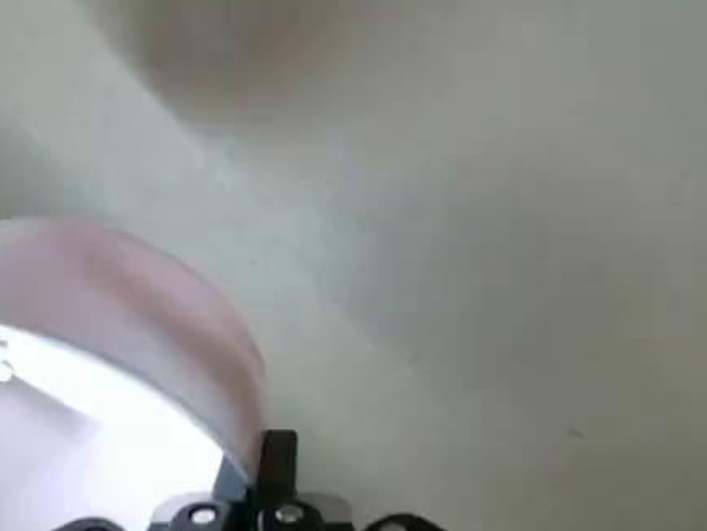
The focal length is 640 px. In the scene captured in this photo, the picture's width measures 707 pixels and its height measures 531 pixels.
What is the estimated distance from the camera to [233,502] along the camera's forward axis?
0.386 ft

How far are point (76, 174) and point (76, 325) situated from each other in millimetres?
169

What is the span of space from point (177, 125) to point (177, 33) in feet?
0.123

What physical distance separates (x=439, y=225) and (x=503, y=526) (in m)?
0.245

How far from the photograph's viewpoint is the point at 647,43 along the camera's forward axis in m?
0.225

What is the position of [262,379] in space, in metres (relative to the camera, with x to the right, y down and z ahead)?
(-0.024, 0.029, 0.163)

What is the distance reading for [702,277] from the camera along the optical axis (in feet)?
0.952

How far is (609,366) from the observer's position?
12.90 inches

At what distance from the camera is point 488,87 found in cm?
23.6

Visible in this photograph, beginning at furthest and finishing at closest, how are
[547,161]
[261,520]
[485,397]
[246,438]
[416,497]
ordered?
[416,497] > [485,397] > [547,161] > [246,438] > [261,520]

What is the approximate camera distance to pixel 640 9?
0.713ft

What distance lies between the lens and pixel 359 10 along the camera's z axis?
218mm

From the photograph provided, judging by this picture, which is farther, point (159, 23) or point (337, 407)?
point (337, 407)

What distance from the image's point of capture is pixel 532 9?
0.218m

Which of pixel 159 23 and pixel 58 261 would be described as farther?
pixel 159 23

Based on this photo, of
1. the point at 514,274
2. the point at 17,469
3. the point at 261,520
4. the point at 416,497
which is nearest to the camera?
the point at 261,520

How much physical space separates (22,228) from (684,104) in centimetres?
22.6

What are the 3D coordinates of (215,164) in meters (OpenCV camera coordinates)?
(-0.058, -0.042, 0.258)

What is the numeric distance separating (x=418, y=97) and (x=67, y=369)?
15.5 centimetres

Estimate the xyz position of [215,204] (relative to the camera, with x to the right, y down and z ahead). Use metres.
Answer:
(-0.060, -0.027, 0.271)

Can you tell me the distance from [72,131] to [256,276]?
0.103m

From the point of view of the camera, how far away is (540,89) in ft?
0.775

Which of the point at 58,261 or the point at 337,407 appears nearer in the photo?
the point at 58,261
